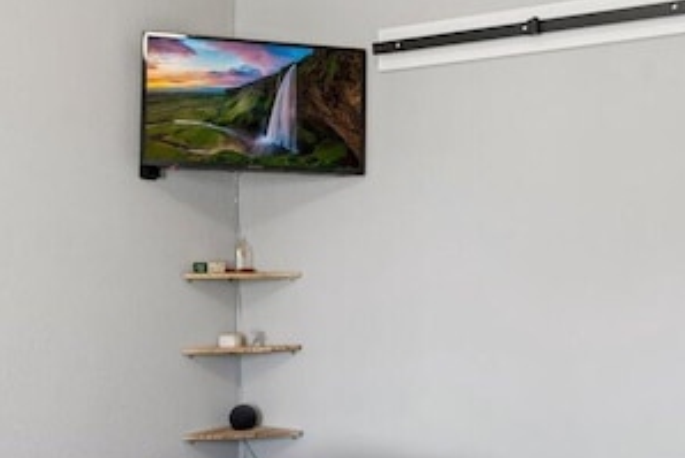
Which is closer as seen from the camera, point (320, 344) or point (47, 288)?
point (47, 288)

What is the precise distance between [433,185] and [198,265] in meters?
0.85

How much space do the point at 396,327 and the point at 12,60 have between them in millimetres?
1398

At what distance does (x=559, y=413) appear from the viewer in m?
2.69

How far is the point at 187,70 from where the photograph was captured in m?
2.88

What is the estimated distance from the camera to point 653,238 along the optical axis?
8.37 ft

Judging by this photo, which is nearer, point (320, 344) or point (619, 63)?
point (619, 63)

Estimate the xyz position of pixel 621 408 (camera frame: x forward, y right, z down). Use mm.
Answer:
(2580, 817, 524)

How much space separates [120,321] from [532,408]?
131cm

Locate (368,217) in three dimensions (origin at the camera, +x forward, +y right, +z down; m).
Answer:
(3.08, 0.09, -0.04)

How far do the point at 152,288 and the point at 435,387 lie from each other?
3.21ft

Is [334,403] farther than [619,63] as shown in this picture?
Yes

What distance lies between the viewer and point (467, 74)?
2.90 metres

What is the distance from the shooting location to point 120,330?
2885mm

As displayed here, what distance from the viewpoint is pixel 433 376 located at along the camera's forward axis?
292 cm

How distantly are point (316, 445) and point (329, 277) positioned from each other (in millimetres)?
590

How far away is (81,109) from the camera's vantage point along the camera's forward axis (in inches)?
109

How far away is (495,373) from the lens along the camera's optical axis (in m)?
2.81

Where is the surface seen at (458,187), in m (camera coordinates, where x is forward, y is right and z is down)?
(2.91, 0.37, -0.13)

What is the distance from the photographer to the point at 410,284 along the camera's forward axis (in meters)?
2.98

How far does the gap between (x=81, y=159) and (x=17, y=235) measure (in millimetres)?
319
